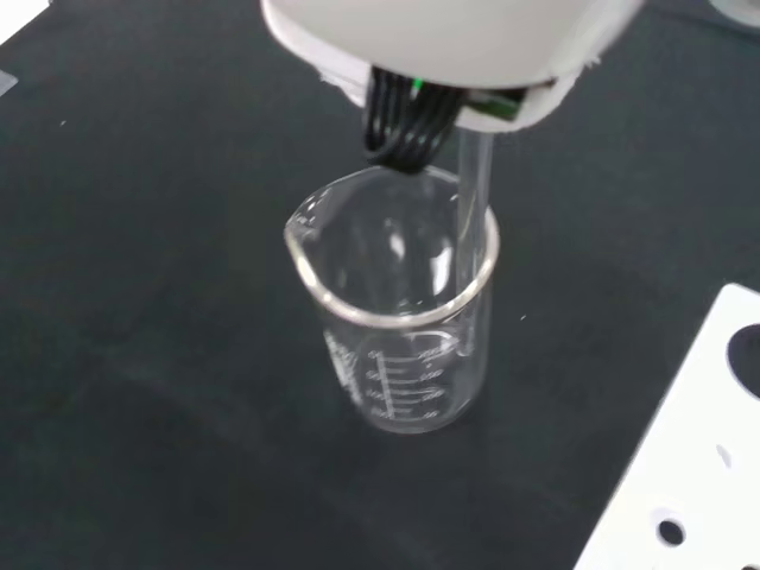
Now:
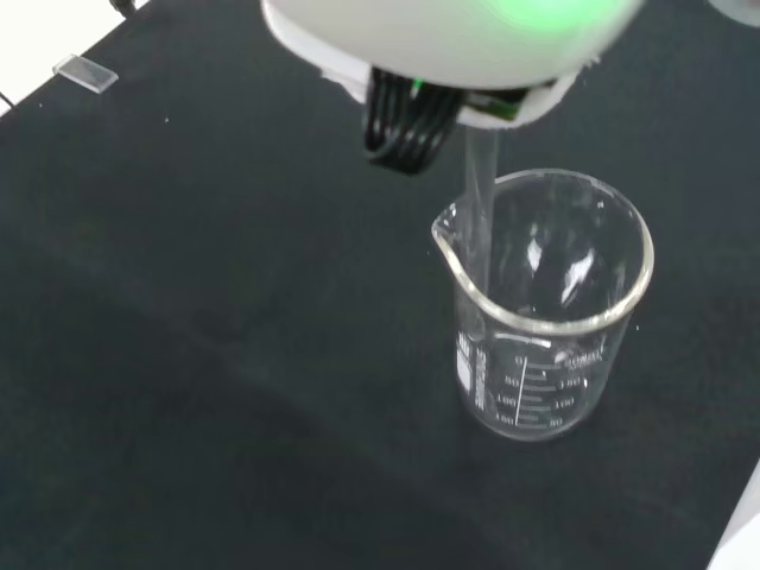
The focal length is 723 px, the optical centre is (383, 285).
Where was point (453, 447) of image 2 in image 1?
[335, 443]
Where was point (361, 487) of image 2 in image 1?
[241, 488]
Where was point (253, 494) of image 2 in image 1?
[131, 500]
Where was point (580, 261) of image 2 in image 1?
[440, 252]
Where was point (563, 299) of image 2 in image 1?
[435, 289]
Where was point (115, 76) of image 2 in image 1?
[15, 80]
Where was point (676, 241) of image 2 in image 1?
[566, 227]
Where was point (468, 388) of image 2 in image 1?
[344, 383]
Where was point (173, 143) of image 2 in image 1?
[70, 144]
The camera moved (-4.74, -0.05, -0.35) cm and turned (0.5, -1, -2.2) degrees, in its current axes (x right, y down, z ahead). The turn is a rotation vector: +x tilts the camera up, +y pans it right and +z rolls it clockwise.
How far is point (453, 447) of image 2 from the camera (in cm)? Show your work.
In image 1: (335, 443)
Lens distortion: small
With the camera's turn undone = (335, 443) rotated by (-0.5, 1, 2.2) degrees = (341, 448)
Shift in x = 341 - 453 = -112 px
Pixels from centre = 341 - 383 = -42 px
Depth = (focal length * move right - pixels from centre * move ahead) / shift = (723 * (-4.74) - (-42) * (-0.35)) / (-112) = (-3427.02 - 14.7) / (-112) = -3441.72 / (-112) = 30.7 cm
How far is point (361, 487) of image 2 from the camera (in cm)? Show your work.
In image 1: (241, 488)
Lens distortion: small
With the camera's turn undone = (241, 488) rotated by (-0.5, 1, 2.2) degrees = (246, 489)
Shift in x = 246 - 361 = -115 px
Pixels from centre = 246 - 383 = -137 px
Depth = (focal length * move right - pixels from centre * move ahead) / shift = (723 * (-4.74) - (-137) * (-0.35)) / (-115) = (-3427.02 - 47.95) / (-115) = -3474.97 / (-115) = 30.2 cm
